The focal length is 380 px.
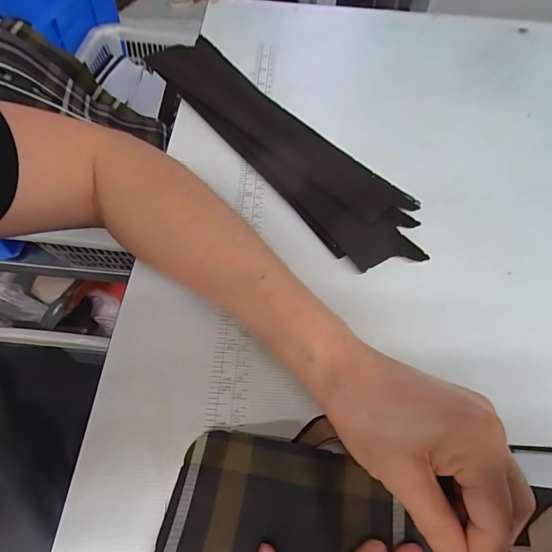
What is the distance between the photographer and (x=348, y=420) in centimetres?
17.5

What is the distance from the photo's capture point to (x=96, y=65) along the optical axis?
676mm

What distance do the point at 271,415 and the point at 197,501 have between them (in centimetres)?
5.8

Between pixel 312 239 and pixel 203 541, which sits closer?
pixel 203 541

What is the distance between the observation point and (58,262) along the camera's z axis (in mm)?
547

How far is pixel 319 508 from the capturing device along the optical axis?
195 millimetres

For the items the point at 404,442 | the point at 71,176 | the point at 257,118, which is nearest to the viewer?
the point at 404,442

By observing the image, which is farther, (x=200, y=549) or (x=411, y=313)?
(x=411, y=313)

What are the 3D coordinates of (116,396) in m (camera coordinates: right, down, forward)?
(-0.094, 0.071, 0.224)

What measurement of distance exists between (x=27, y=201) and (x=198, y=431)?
0.158 meters

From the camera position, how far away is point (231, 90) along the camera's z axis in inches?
14.21

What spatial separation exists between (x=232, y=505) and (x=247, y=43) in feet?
2.291

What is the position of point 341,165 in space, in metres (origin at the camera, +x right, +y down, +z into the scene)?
(0.054, -0.092, 0.315)

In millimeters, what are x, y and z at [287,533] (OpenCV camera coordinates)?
(6, 129, 190)

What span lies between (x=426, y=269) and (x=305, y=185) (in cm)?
11.1

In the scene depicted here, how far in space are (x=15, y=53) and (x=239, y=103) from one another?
0.305 m

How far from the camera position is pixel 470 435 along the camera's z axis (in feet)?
0.504

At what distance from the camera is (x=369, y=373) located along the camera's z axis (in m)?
0.180

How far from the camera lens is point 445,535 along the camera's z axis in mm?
169

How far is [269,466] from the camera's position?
20.3 cm

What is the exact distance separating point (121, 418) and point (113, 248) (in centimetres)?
23.7

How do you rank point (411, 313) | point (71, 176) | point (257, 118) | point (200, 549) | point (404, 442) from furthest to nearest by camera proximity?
point (257, 118)
point (411, 313)
point (71, 176)
point (200, 549)
point (404, 442)

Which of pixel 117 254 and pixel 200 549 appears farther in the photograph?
pixel 117 254
